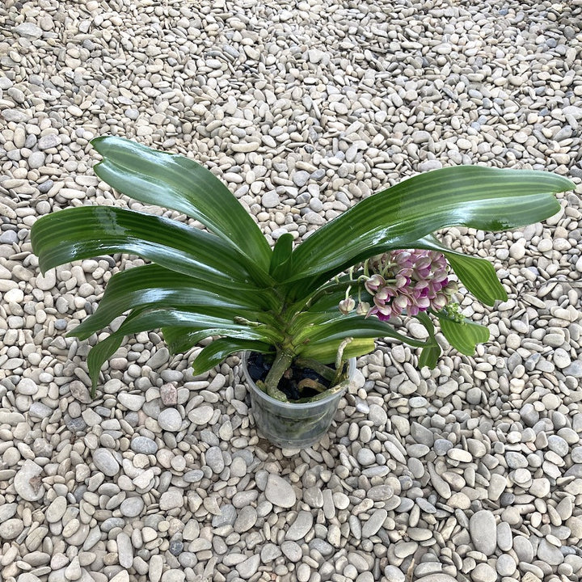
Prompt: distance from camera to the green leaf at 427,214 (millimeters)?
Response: 923 millimeters

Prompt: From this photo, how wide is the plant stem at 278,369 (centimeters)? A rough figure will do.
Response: 2 centimeters

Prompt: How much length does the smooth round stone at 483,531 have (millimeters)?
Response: 57 millimeters

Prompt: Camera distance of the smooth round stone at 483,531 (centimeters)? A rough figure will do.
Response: 120 centimeters

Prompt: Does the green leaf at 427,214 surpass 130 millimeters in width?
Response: no

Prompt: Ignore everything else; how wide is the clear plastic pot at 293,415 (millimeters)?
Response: 132 millimeters

